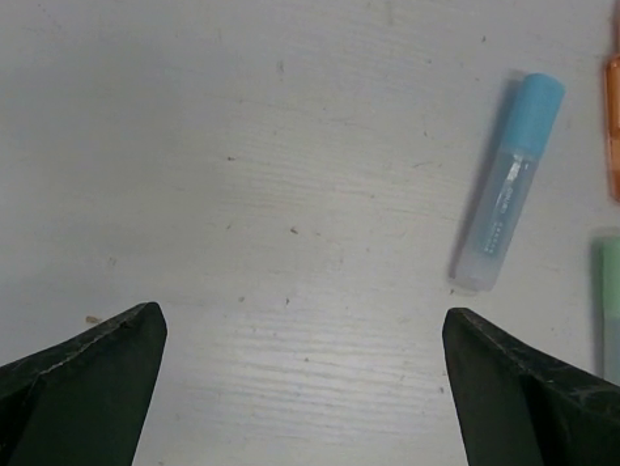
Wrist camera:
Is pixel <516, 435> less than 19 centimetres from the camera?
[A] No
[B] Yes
[B]
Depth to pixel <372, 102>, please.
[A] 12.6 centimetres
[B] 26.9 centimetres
[B]
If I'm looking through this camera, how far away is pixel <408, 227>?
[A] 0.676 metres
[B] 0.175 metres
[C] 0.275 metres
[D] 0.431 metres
[C]
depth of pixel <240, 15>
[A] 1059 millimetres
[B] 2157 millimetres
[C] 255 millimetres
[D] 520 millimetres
[C]
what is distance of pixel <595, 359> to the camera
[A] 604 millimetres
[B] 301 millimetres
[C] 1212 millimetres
[B]
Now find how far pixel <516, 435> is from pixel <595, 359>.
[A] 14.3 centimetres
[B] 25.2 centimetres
[B]
